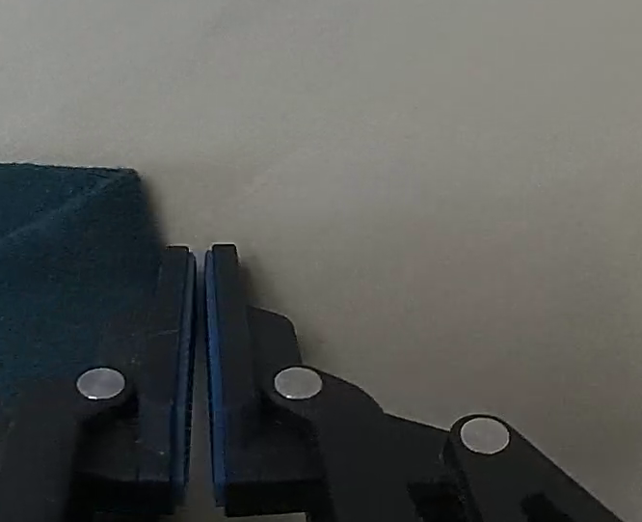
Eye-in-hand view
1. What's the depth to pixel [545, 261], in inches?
The depth is 4.2 in.
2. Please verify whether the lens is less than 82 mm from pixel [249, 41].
No.
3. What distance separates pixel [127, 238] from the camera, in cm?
Roughly 12.9 cm.
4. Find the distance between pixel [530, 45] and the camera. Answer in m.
Somewhere near 0.117 m.
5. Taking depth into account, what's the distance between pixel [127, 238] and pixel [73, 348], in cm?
~2.8 cm
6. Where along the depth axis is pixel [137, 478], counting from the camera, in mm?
Pixel [137, 478] sits about 71 mm away.
